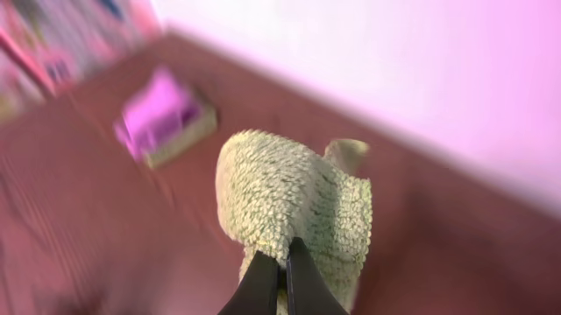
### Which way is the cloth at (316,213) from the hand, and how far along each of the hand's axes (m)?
0.016 m to the right, 0.000 m up, 0.026 m forward

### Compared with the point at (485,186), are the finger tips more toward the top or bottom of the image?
bottom

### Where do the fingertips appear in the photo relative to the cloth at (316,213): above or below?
below

